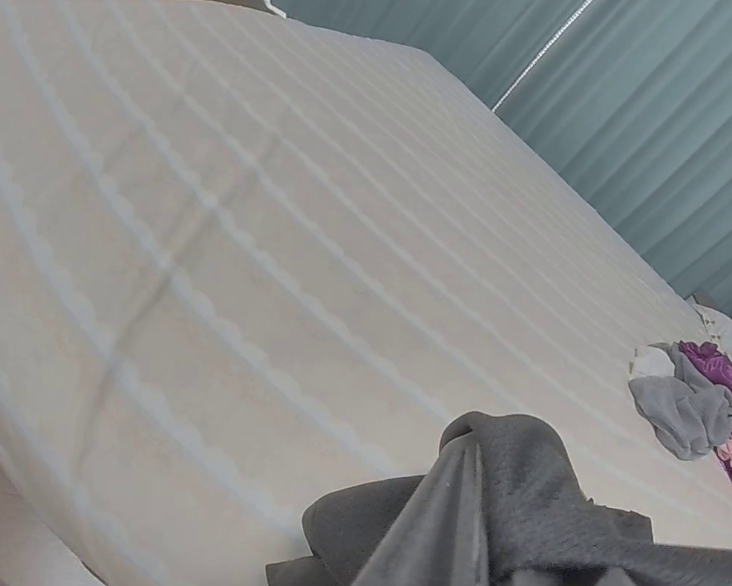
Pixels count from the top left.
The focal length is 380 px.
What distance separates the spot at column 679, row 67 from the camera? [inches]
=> About 39.9 in
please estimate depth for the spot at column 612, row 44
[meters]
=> About 1.124 m
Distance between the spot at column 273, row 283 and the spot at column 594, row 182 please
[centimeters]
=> About 158.2 cm
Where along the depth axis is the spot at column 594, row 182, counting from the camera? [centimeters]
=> About 142.5 cm
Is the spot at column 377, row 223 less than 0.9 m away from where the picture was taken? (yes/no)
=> Yes
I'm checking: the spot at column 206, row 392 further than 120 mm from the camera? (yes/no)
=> Yes
